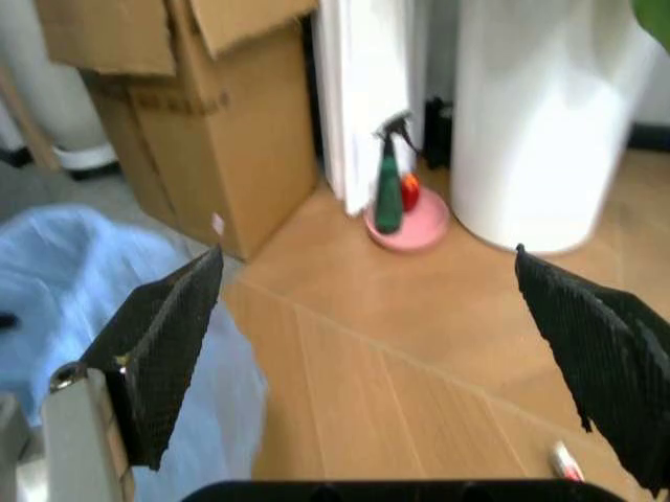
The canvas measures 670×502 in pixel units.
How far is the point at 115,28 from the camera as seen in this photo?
26.81 inches

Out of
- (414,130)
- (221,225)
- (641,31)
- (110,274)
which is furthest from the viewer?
(414,130)

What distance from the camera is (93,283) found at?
0.817ft

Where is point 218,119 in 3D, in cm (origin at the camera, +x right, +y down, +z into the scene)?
(-24.4, -21.6, 72.5)

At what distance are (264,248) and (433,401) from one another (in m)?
0.53

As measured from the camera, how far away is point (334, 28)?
30.52 inches

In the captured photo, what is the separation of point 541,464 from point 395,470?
219 mm

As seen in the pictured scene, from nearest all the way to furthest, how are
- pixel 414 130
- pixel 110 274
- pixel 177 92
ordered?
pixel 110 274
pixel 177 92
pixel 414 130

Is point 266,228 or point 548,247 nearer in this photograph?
point 548,247

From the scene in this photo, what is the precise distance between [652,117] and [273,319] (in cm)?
115.9

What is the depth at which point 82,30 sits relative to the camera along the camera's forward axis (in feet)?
2.44

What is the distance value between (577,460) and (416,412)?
23.9 centimetres

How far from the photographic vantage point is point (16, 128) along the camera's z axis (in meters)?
1.37

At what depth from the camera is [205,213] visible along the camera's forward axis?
0.88m

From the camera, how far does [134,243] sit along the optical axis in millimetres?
270

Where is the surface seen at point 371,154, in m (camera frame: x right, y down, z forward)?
(0.107, -0.196, 0.890)

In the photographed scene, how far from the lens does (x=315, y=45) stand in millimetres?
869

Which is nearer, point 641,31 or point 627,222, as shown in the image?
point 641,31

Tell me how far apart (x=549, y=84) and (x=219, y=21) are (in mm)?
614

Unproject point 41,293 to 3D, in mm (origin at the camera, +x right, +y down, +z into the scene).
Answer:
(-264, 28, 303)

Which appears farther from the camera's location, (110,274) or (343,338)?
(343,338)

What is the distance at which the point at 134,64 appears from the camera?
0.69 m

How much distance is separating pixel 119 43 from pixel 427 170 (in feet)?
2.77
